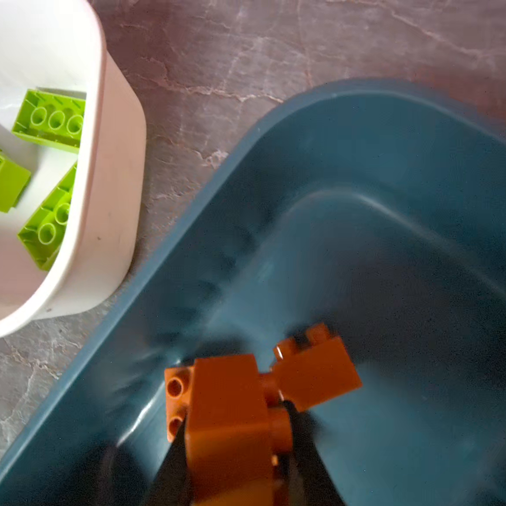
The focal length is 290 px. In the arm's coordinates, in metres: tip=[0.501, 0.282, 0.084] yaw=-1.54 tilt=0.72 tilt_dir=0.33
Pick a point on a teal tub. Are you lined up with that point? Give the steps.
Teal tub: pixel (410, 149)
Spot straight below the gripper: (231, 421)
Offset right in the picture: about 0.066 m
Offset up in the picture: about 0.088 m
Picture right, in the arm's axes = (cos(yaw), sin(yaw)) = (cos(-1.54), sin(-1.54)) = (0.031, -1.000)
Picture up, in the arm's axes = (-sin(yaw), cos(yaw)) = (1.000, 0.031)
Move = offset right * picture right + offset up * picture up = 0.066 * (0.031, -1.000) + 0.088 * (1.000, 0.031) = (0.090, -0.063) m
Target = tip + move = (0.501, 0.282) + (0.090, -0.063) = (0.591, 0.219) m
Length of the move = sqrt(0.090^2 + (-0.063)^2) = 0.110 m
Lined up (within 0.02 m)? 0.110 >= 0.02, so no
